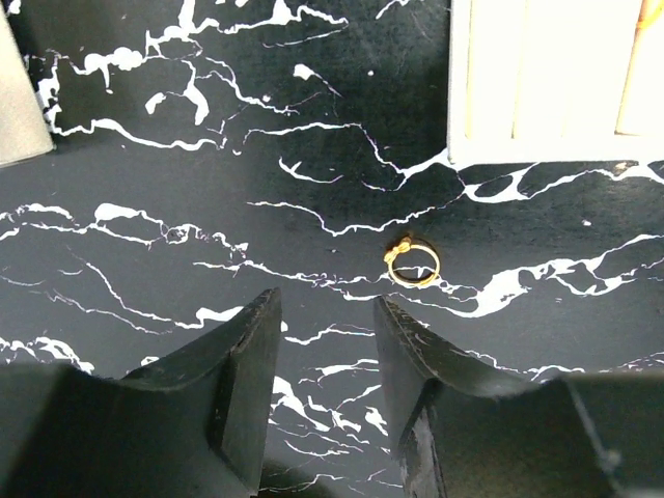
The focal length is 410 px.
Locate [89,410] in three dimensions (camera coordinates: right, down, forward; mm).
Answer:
(-24, 15, 39)

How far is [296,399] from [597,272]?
0.166 metres

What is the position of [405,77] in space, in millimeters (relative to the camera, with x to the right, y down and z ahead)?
(26, -64, 147)

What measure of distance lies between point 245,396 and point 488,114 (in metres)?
0.112

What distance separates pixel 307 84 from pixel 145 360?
19.4cm

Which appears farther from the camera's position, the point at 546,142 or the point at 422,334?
the point at 546,142

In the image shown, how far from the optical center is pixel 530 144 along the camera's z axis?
0.130m

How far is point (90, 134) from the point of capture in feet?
0.614

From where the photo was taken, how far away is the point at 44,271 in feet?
0.772

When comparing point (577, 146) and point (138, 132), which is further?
point (138, 132)

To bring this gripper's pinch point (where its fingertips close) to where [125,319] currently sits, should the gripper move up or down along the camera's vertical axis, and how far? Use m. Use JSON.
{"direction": "down", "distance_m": 0.020}

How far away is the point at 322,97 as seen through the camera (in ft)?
0.513

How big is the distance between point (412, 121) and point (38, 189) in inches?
7.58

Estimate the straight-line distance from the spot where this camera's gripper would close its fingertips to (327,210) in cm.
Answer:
4.7

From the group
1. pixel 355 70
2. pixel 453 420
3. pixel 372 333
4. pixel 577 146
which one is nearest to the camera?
pixel 453 420

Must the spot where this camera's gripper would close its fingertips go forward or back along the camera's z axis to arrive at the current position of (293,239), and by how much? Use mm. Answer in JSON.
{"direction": "forward", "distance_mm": 38}

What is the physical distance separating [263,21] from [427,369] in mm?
137

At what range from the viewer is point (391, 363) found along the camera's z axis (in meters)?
0.118

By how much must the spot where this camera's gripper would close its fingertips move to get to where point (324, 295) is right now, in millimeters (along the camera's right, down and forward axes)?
(-3, 1, 48)

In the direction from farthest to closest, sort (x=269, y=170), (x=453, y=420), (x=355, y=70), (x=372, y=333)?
(x=372, y=333) → (x=269, y=170) → (x=355, y=70) → (x=453, y=420)

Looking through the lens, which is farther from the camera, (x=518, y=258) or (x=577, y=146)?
(x=518, y=258)

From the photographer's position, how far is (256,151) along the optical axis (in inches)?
6.79

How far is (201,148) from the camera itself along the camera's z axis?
0.583 ft

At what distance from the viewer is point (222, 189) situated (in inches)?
7.26

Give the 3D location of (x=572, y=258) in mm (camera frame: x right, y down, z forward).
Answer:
(96, 2, 162)

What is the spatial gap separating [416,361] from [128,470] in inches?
2.28

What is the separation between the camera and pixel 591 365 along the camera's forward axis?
18.1 centimetres
